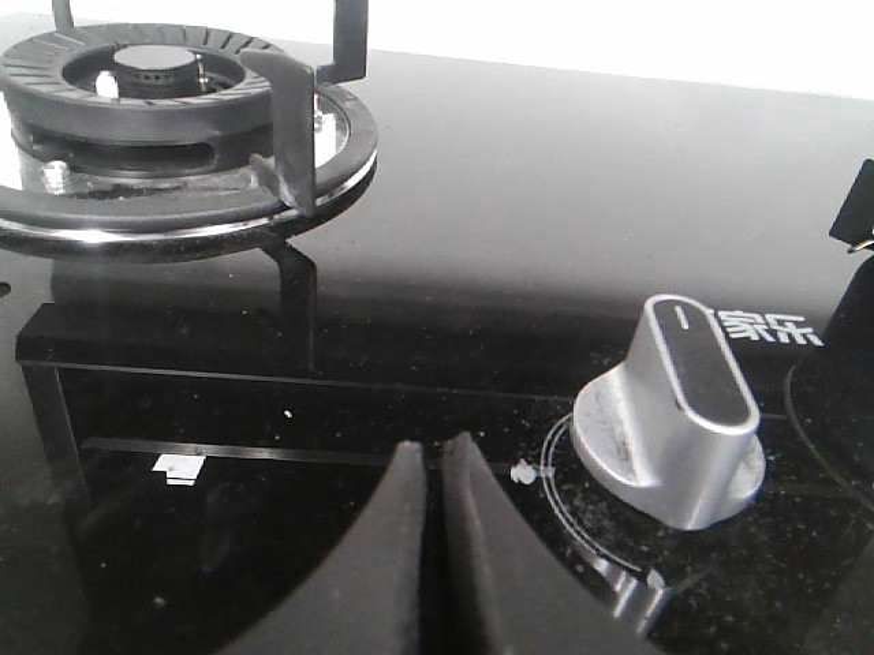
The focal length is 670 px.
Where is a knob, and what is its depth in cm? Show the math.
Location: (663, 426)
Edges: (625, 501), (731, 355)
Size in the image = sqrt((731 - 625)^2 + (501 - 355)^2) = 180 px
Real size ≈ 3.8 cm
Depth = focal length * real size / size in the image = 670 * 3.8 / 180 = 14.1 cm
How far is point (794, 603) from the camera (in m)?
0.138
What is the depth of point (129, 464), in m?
0.151
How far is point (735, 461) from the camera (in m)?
0.129
